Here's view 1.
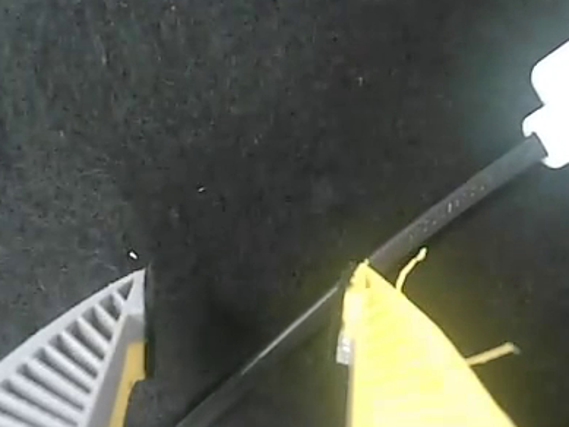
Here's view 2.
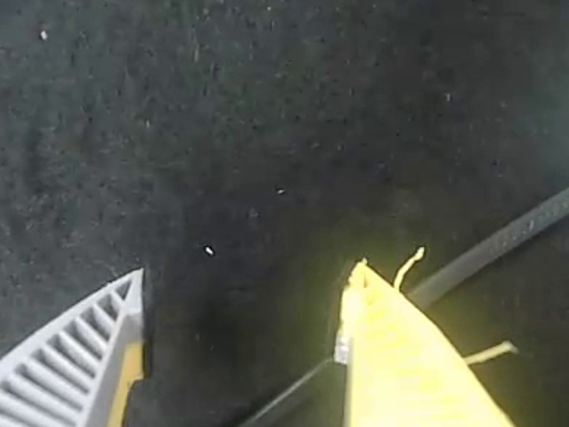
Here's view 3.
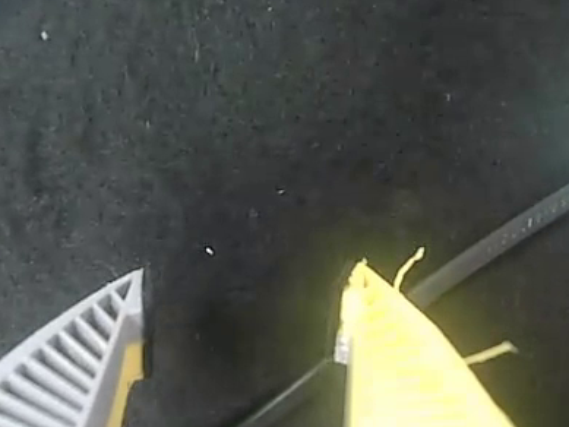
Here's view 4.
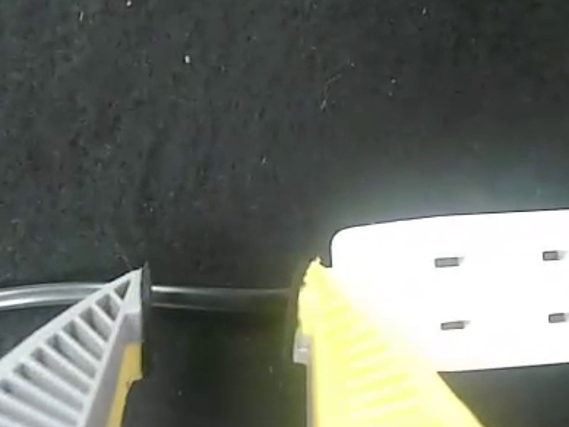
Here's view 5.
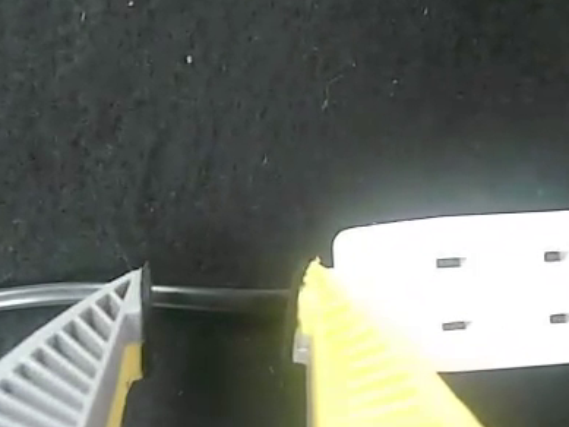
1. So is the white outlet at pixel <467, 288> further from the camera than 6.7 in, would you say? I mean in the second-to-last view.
No.
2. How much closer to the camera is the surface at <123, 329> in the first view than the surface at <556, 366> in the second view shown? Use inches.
1.9 in.
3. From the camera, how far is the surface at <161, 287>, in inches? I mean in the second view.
5.4 in.
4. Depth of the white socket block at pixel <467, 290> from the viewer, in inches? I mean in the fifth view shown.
5.2 in.
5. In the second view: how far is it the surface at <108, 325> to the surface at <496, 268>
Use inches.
3.3 in.
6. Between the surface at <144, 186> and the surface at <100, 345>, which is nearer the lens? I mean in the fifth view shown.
The surface at <100, 345>.
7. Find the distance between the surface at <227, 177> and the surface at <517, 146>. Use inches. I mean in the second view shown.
2.5 in.
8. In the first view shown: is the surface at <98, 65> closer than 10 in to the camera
Yes.
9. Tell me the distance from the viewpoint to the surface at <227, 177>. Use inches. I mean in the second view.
5.5 in.
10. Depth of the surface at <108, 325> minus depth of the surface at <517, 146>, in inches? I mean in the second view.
-1.7 in.
